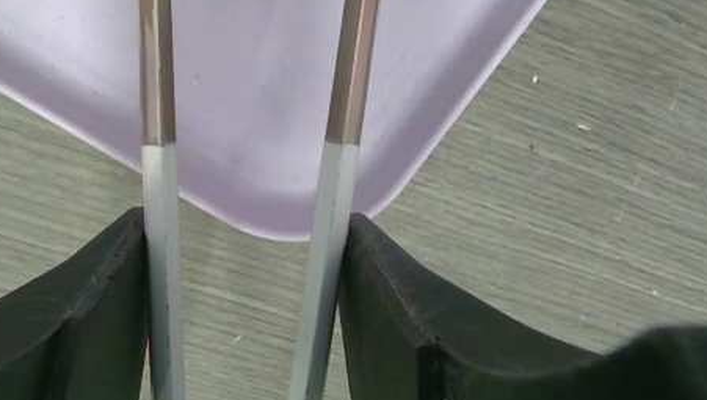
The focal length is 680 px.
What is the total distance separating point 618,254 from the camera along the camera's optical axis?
22.8 cm

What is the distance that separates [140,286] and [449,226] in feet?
0.380

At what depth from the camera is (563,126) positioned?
0.208 m

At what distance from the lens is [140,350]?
0.123 m

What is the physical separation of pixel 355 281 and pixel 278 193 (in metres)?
0.082

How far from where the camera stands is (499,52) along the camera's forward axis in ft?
0.595

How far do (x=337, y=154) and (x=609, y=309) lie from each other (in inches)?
5.27

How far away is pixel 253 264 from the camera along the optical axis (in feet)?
0.685

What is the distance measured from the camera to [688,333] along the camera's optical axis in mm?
38

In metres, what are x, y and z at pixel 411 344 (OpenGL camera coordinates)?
(0.006, -0.016, -0.080)

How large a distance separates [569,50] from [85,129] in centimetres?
13.7

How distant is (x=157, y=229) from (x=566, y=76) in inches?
5.06

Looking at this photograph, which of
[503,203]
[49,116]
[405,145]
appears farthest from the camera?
[503,203]

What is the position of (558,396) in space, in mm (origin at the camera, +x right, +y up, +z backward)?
(13, -13, -48)

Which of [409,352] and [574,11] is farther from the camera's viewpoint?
[574,11]

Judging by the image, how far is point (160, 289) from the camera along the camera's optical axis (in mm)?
133

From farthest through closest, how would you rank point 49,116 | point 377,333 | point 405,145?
1. point 405,145
2. point 49,116
3. point 377,333

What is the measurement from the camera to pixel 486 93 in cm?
20.0

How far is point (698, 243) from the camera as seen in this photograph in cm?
23.1

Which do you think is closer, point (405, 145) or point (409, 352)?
point (409, 352)

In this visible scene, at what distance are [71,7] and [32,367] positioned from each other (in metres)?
0.130

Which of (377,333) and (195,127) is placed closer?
(377,333)

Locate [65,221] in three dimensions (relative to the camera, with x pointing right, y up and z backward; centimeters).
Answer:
(-8.6, -0.7, -19.3)
